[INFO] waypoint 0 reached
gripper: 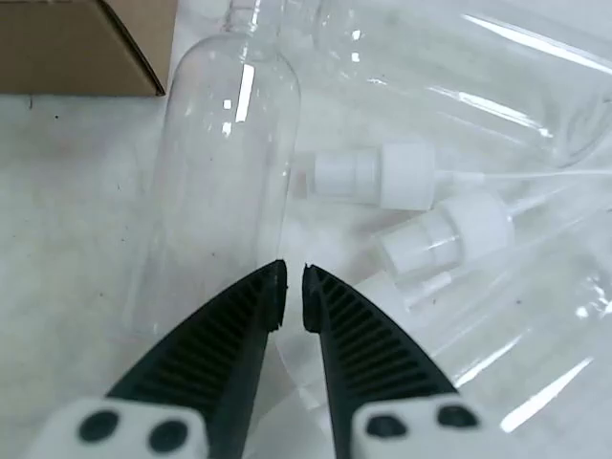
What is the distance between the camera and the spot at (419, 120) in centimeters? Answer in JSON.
{"result_cm": 17.5}

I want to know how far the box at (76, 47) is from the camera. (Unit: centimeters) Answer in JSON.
{"result_cm": 13.6}

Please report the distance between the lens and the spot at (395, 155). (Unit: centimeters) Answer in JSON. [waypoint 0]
{"result_cm": 16.6}

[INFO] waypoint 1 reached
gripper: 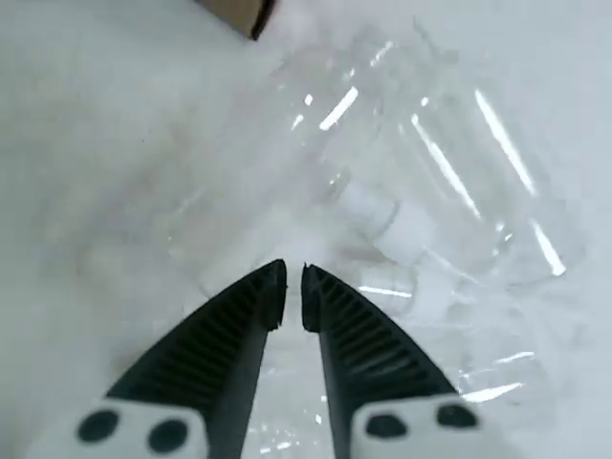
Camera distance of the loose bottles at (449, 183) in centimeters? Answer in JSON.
{"result_cm": 20.7}

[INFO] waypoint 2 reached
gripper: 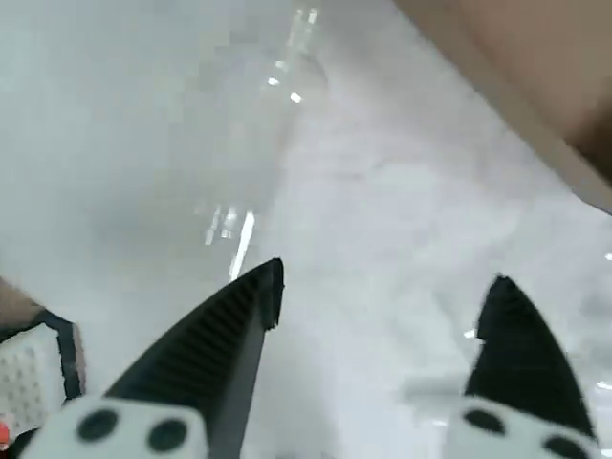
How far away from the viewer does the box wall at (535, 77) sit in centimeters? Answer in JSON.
{"result_cm": 18.6}

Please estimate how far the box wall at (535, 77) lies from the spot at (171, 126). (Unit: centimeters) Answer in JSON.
{"result_cm": 16.1}

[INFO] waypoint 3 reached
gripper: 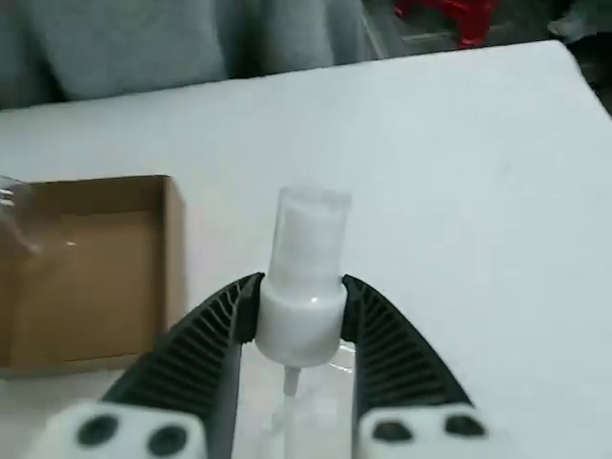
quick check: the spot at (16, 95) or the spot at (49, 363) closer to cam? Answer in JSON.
{"result": "spot at (49, 363)"}

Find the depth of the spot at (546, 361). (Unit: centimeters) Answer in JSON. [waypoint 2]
{"result_cm": 8.9}

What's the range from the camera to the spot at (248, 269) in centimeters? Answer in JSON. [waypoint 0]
{"result_cm": 15.9}

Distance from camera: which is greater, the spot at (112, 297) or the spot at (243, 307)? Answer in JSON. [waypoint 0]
{"result": "spot at (112, 297)"}

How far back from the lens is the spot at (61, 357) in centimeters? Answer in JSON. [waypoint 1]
{"result_cm": 14.9}

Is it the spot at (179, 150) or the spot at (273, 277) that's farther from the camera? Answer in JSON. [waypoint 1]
{"result": "spot at (179, 150)"}

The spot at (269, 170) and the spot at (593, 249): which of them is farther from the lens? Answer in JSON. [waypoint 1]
{"result": "spot at (593, 249)"}

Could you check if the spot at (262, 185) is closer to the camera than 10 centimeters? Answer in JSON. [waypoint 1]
{"result": false}

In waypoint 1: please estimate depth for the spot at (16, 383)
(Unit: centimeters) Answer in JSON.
{"result_cm": 14.4}

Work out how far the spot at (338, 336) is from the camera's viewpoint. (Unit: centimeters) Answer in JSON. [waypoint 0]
{"result_cm": 10.6}

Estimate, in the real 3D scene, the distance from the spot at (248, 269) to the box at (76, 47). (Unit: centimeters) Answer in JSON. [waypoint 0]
{"result_cm": 9.1}

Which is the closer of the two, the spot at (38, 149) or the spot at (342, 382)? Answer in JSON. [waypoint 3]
{"result": "spot at (342, 382)"}

